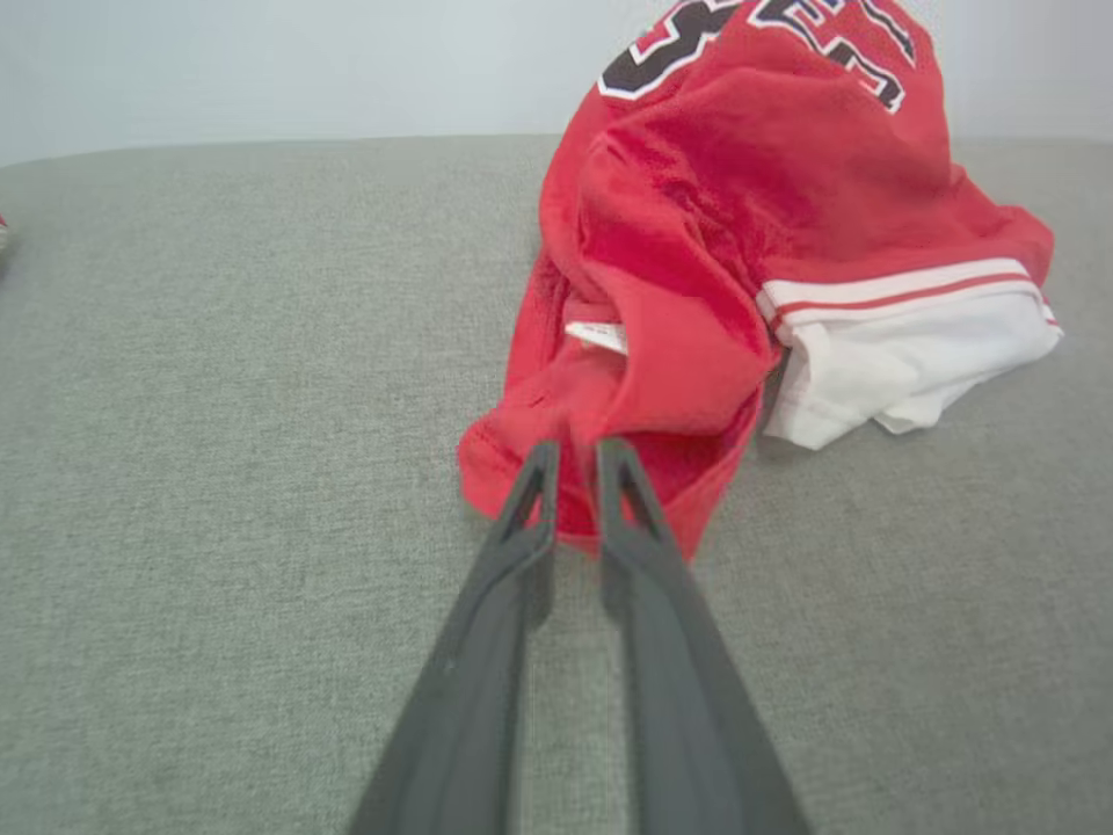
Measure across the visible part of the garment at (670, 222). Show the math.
Actual size ≈ 15.6 cm
Endpoints: (590, 90), (809, 449)
Size in the image = √((809 - 590)² + (449 - 90)²) = 421 px
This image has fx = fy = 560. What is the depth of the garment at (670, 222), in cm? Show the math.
Depth = focal length × actual size / size in the image = 560 × 15.6 / 421 = 20.8 cm
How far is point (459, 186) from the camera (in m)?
0.308
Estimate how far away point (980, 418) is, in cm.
21.3
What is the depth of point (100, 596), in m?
0.155
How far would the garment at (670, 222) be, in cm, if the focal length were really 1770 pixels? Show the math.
Depth = focal length × actual size / size in the image = 1770 × 15.6 / 421 = 65.6 cm
